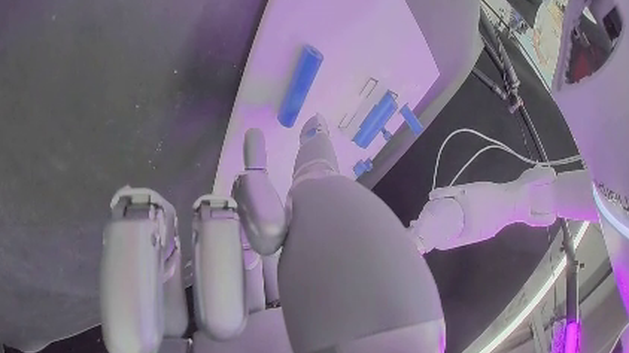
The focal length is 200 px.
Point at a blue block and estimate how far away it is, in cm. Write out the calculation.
Location: (310, 60)
Edge pixels: (283, 123), (314, 49)
Apparent size = sqrt((314 - 283)**2 + (123 - 49)**2) = 80 px
Actual size ~ 4.8 cm
Depth = focal length * actual size / apparent size = 200 * 4.8 / 80 = 12.0 cm
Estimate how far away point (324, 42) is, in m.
0.126
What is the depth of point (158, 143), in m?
0.111
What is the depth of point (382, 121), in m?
0.213
